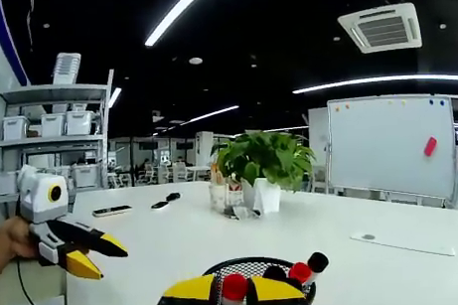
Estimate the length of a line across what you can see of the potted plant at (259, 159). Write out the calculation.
Real size ≈ 26.6 cm
Edge pixels: (236, 137), (291, 189)
Size in the image = √((291 - 236)² + (189 - 137)²) = 76 px
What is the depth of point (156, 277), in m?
0.312
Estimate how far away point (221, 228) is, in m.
0.583
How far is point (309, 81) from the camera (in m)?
3.638
